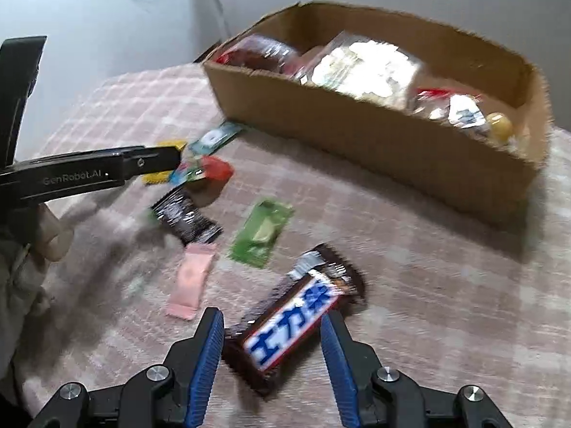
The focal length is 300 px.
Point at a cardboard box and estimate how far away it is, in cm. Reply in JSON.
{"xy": [483, 179], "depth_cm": 13.2}
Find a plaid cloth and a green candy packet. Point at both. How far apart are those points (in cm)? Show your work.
Plaid cloth: pixel (459, 277), depth ≈ 14.7 cm
Green candy packet: pixel (255, 240), depth ≈ 18.5 cm
Difference in the image plane ≈ 12.1 cm
Depth difference = 18.5 − 14.7 = 3.8 cm
Straight-line distance = √(difference in the image plane² + depth difference²) = √(12.1² + 3.8²) = 12.7 cm
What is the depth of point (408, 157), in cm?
16.0
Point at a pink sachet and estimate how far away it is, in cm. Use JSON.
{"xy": [199, 255], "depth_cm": 18.6}
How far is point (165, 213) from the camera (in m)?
0.202
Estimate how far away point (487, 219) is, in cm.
15.3
